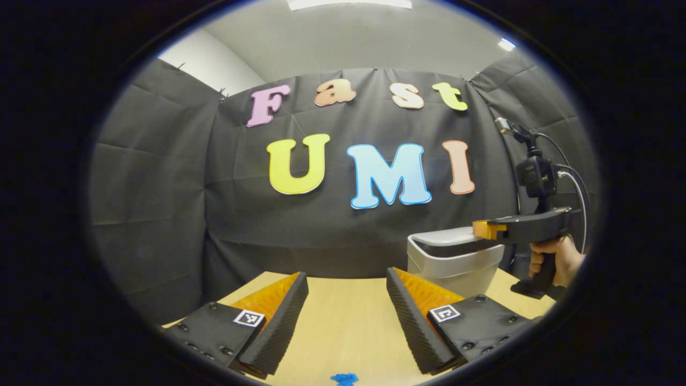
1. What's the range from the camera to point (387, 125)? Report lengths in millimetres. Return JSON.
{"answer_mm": 874}
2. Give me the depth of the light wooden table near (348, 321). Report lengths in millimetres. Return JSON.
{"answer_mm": 440}
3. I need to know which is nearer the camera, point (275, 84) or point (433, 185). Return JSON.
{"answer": "point (433, 185)"}
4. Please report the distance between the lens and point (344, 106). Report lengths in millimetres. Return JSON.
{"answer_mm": 907}
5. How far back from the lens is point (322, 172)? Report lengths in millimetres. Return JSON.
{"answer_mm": 868}
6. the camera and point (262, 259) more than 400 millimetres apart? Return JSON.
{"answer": true}
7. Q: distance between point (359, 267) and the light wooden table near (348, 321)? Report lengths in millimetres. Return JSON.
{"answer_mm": 387}
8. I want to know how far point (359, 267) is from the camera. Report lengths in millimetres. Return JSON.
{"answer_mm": 813}
